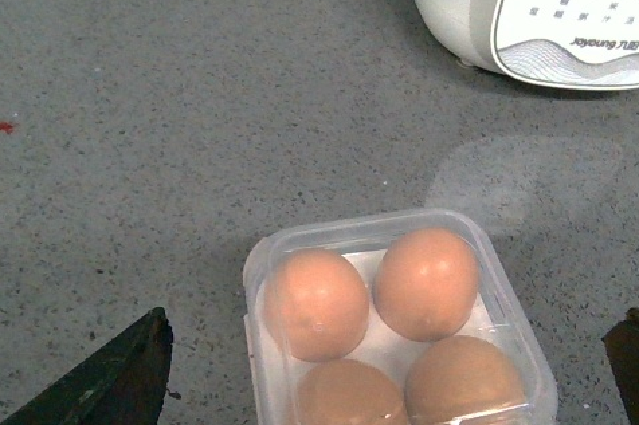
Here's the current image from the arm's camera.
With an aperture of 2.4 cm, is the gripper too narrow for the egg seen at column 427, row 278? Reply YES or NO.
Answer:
YES
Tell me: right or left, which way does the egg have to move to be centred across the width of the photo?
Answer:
left
